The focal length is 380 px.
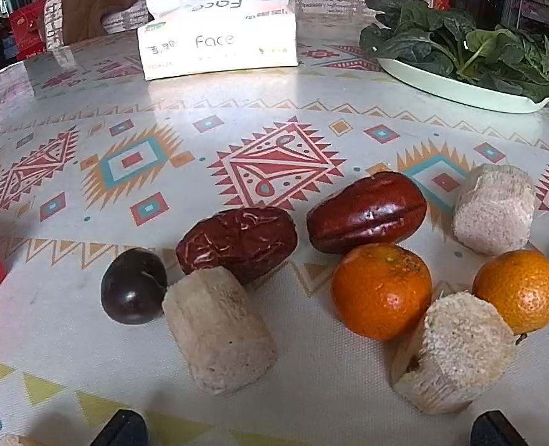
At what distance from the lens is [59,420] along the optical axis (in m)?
0.109

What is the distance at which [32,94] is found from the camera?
397mm

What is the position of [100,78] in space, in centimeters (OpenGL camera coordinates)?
(-19.3, 16.8, -37.7)

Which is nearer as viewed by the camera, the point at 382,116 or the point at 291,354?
the point at 291,354

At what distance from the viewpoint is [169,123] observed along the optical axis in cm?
26.0

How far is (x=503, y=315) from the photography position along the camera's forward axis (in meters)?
0.104

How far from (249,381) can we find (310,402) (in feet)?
0.067

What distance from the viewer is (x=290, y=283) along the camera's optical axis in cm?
14.6

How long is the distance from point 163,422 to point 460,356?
0.094m

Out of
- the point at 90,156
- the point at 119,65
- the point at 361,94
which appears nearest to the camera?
the point at 90,156

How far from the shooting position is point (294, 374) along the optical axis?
11.8 centimetres

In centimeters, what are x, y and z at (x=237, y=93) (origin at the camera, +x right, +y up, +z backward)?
(-3.0, 10.1, -28.7)

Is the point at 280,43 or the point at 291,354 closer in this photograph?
the point at 291,354

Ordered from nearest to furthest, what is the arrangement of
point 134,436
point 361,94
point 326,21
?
point 134,436 → point 361,94 → point 326,21

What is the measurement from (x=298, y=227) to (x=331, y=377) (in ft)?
0.236

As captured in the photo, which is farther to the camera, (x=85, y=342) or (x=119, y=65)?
(x=119, y=65)

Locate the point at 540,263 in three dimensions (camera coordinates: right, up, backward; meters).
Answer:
(0.088, -0.010, -0.105)

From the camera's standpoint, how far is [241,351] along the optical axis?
10.1 cm

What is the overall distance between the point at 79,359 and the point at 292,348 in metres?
0.082

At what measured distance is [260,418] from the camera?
107mm

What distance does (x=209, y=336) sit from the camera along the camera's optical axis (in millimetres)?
100

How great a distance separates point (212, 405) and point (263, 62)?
0.289 m

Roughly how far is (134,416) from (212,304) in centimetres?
4.1
